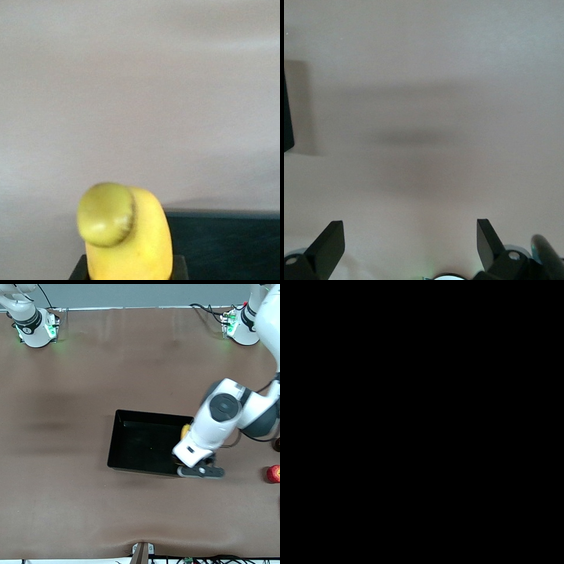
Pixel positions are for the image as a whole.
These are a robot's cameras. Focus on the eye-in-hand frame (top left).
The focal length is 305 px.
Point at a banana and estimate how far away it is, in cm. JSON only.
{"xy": [126, 261], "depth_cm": 12.4}
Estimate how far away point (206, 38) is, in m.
0.351
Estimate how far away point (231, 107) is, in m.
0.350
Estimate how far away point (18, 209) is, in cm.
33.4
